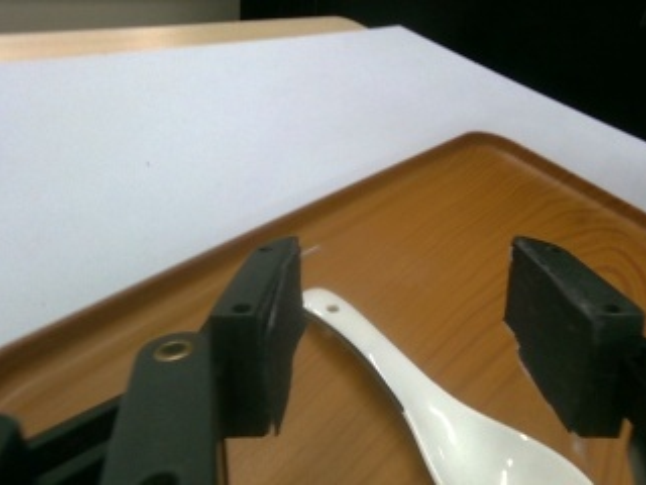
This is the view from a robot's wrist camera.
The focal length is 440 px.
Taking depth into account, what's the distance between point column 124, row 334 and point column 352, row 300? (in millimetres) 94 mm.
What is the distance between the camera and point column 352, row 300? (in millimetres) 203 mm.
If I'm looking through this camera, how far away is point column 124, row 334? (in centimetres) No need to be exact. 17 cm.
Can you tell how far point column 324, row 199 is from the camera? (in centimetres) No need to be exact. 24 cm.
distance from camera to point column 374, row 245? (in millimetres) 236 mm.
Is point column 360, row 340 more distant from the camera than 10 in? No.
